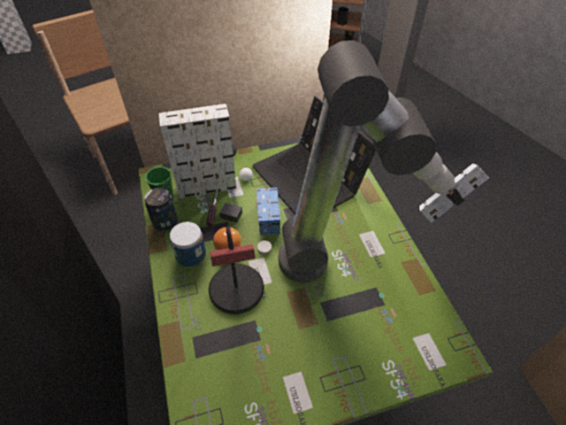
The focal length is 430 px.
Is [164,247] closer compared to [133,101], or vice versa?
[164,247]

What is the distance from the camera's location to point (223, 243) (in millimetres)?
1215

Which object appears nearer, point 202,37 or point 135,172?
point 202,37

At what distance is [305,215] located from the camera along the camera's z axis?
3.436 ft

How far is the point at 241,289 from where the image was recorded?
46.17 inches

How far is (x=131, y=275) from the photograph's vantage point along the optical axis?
2.184m

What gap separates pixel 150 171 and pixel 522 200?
2160mm

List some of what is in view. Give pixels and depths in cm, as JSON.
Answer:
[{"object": "jar", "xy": [187, 244], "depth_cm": 116.5}, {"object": "cup", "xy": [160, 177], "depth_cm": 137.1}, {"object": "box", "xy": [268, 212], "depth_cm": 128.4}]

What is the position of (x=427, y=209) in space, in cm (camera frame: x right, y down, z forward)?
(36.5, -0.8, 109.3)

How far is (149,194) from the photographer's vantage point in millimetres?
1261

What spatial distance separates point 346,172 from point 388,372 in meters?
0.635

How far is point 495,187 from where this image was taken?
259.5 centimetres

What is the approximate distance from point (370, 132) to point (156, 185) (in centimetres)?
71.2

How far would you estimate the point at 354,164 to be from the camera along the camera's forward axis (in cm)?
137.7

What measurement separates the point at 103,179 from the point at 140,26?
142.8 centimetres

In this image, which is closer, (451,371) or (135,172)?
(451,371)

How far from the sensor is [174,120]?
1.198m

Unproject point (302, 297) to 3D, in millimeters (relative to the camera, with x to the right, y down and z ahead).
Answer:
(52, 230, 1180)
